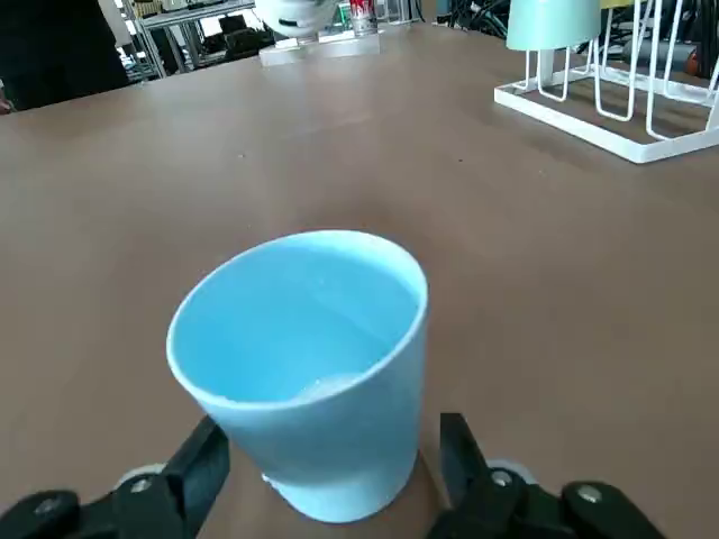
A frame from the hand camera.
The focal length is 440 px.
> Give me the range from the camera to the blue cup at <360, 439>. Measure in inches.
It's roughly 4.6 inches from the lens.
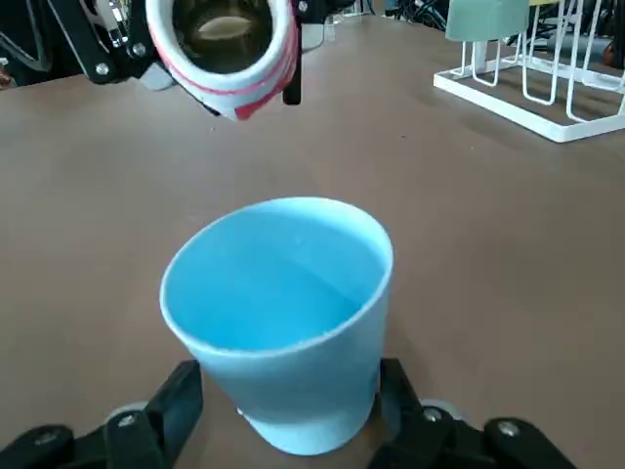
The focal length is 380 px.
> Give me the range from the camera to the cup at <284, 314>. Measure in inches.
It's roughly 6.7 inches from the lens.
